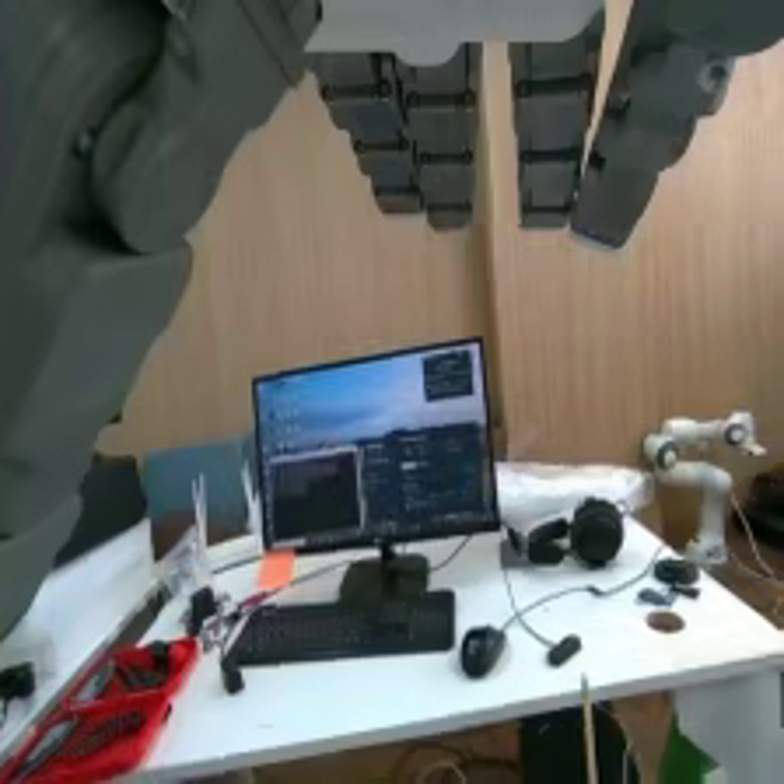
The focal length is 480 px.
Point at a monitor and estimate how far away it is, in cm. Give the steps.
Location: (386, 449)
Edge pixels: (261, 464), (488, 444)
Apparent size = sqrt((488 - 261)**2 + (464 - 444)**2) = 228 px
True size ~ 52.7 cm
Depth = focal length * true size / apparent size = 480 * 52.7 / 228 = 110.9 cm
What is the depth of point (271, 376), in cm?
114.1
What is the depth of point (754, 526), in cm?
275.6
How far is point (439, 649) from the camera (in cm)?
86.4
